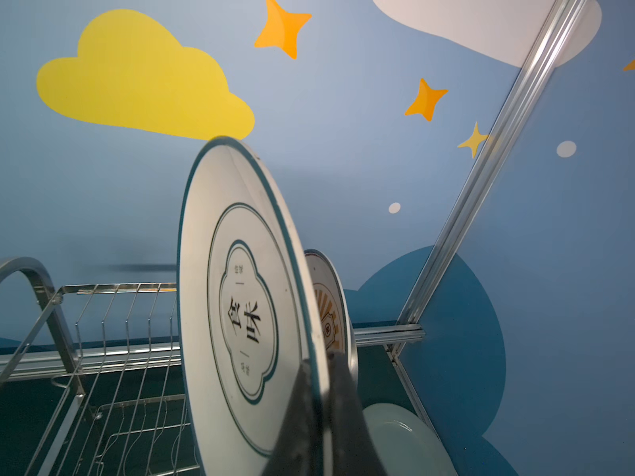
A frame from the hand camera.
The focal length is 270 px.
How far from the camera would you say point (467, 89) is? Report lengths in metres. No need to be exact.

About 0.46 metres

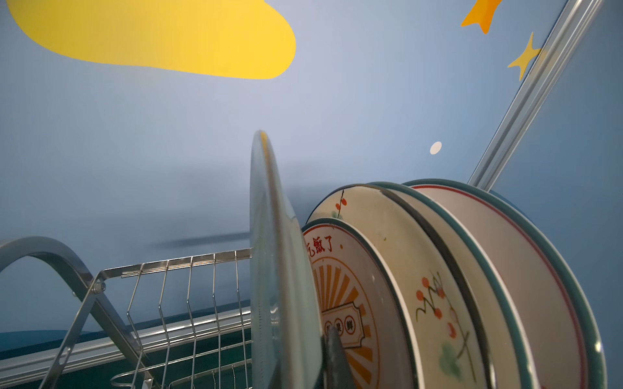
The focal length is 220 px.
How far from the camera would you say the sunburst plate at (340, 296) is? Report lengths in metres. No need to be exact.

About 0.16 metres

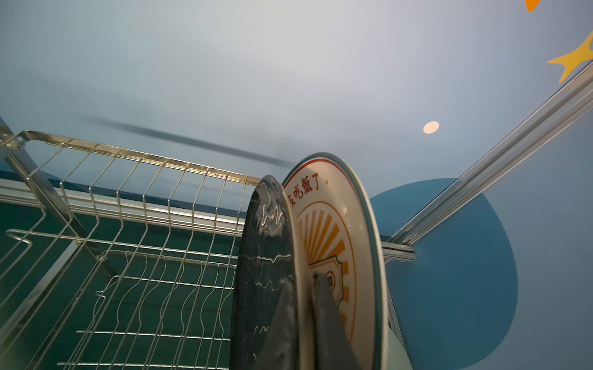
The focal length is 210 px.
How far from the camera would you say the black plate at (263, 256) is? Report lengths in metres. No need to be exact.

About 0.15 metres

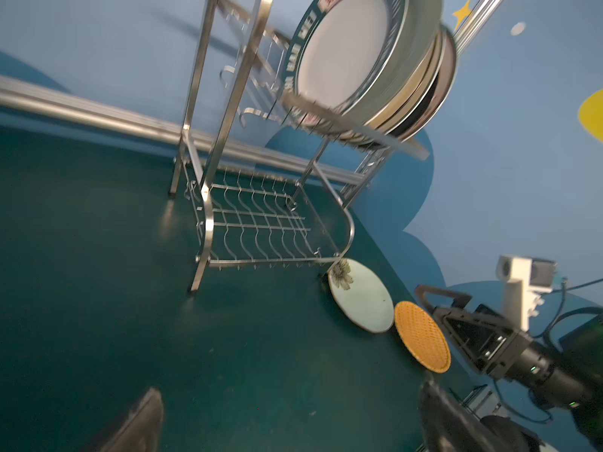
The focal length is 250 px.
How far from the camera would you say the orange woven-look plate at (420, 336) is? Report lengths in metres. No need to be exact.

About 0.64 metres

